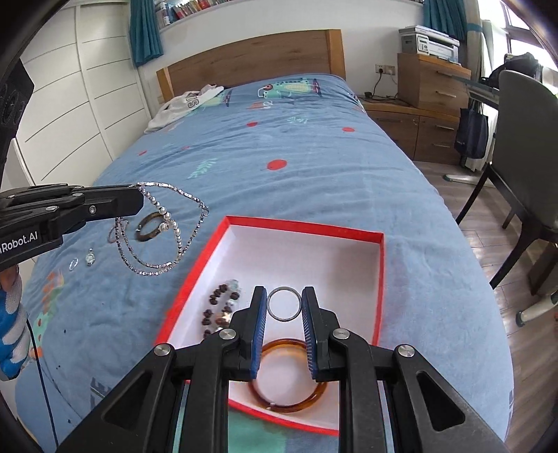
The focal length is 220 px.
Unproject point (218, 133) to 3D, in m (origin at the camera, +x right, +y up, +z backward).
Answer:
(-0.241, 0.382, -0.701)

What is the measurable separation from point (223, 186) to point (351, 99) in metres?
1.038

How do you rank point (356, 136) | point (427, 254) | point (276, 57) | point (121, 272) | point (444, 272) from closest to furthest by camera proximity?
point (444, 272) → point (427, 254) → point (121, 272) → point (356, 136) → point (276, 57)

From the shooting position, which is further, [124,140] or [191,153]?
[124,140]

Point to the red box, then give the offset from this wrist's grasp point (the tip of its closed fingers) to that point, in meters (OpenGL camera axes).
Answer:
(303, 228), offset (0.022, 0.047, -0.128)

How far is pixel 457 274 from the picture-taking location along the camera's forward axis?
0.210m

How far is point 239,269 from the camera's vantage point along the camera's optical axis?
0.269 metres

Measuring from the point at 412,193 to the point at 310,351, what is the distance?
1.180 feet

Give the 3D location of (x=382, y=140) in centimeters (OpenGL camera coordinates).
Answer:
(28.6, 28.2, -53.2)

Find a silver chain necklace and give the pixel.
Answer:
(163, 240)

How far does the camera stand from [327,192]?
13.73 inches

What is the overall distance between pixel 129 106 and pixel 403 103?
2292 mm

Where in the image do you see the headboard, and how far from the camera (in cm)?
(250, 63), 123.7 cm

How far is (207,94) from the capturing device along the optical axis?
1.147 m

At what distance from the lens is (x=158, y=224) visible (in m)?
0.361

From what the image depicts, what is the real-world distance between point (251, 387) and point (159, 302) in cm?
16.6

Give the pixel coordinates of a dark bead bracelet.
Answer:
(217, 310)

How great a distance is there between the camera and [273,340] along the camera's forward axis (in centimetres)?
20.1

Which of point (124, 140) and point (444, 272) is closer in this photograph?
point (444, 272)

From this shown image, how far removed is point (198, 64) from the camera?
4.046 ft

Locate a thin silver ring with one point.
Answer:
(284, 304)

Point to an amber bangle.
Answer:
(289,408)

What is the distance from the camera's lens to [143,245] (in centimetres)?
32.3
